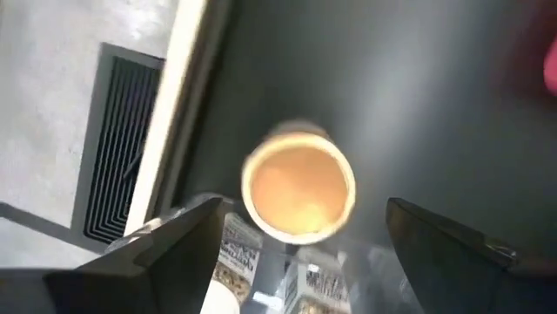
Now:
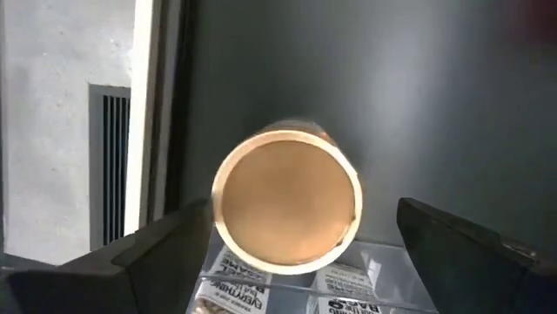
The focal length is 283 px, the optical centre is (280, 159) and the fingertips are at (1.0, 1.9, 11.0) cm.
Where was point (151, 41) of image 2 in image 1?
[199, 28]
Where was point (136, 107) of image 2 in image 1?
[168, 90]
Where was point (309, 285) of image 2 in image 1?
[294, 254]
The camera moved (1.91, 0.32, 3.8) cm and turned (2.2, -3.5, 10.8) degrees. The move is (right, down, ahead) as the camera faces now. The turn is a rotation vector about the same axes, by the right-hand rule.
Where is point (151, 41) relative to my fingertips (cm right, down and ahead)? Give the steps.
Match in image 1: (199, 28)
Lens distortion: small
Without the rotation = (199, 28) rotated by (-2.2, 3.5, -10.8) degrees = (197, 58)
Parallax in x = 197 − 151 = 46 px
Pixels from centre = 197 − 280 = -83 px
Depth = (focal length × move right − pixels from centre × move ahead) ÷ parallax = (283 × 1.91 − (-83) × 3.8) ÷ 46 = (540.53 − (-315.4)) ÷ 46 = 855.93 ÷ 46 = 18.6 cm
Right of the camera = (x − centre x) × depth ÷ focal length = (151 − 280) × 18.6 ÷ 283 = -8.5 cm
Down from the camera = (y − centre y) × depth ÷ focal length = (41 − 159) × 18.6 ÷ 283 = -7.8 cm
From the fingertips = (right, down, depth) − fingertips = (-8.5, -7.8, 18.6) − (1.0, 1.9, 11.0) = (-9.5, -9.7, 7.6) cm
Between the fingers? no
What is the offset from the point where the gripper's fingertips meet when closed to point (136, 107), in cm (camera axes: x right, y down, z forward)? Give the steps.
Match in image 1: (168, 90)
Lens distortion: small
Without the rotation = (168, 90) rotated by (-2.2, 3.5, -10.8) degrees = (179, 123)
Parallax in x = 179 − 136 = 43 px
Pixels from centre = 179 − 280 = -101 px
Depth = (focal length × move right − pixels from centre × move ahead) ÷ parallax = (283 × 1.91 − (-101) × 3.8) ÷ 43 = (540.53 − (-383.8)) ÷ 43 = 924.33 ÷ 43 = 21.5 cm
Right of the camera ≈ -11.1 cm
Down from the camera ≈ -4.0 cm
From the fingertips = (right, down, depth) − fingertips = (-11.1, -4.0, 21.5) − (1.0, 1.9, 11.0) = (-12.1, -5.9, 10.5) cm
Between the fingers? no
